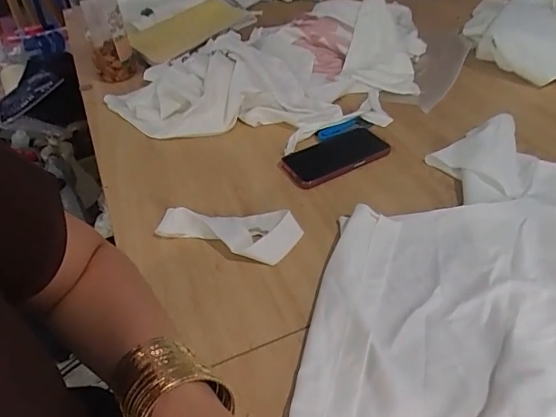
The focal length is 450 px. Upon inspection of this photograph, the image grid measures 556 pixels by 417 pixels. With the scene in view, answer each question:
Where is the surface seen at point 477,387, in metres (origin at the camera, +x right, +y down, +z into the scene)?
(0.188, 0.168, 0.421)

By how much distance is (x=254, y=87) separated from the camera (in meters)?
0.75

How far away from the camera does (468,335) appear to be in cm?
45.9

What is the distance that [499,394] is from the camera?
0.41 m

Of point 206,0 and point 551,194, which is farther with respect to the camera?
point 206,0

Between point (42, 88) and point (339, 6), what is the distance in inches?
32.20

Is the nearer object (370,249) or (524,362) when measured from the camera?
(524,362)

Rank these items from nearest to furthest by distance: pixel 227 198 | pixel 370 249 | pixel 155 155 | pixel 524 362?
pixel 524 362 → pixel 370 249 → pixel 227 198 → pixel 155 155

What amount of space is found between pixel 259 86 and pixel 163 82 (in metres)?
0.17

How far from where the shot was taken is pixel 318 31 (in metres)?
0.88

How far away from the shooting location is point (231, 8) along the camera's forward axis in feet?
3.74

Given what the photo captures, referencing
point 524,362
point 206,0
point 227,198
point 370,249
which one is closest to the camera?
point 524,362

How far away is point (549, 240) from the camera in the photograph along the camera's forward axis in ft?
1.75

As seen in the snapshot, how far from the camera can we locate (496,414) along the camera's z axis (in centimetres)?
39.1

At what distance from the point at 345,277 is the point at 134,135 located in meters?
0.48

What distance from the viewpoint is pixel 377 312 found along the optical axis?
489 mm

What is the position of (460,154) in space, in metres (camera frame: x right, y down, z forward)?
(0.265, -0.078, 0.650)

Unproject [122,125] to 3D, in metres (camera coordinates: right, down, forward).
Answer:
(-0.285, -0.152, 0.819)

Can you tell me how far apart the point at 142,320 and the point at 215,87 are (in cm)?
56.1

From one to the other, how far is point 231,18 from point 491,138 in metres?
0.74

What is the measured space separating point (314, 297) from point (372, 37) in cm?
60.5

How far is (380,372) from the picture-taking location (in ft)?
1.42

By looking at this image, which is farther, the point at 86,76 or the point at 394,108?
the point at 86,76
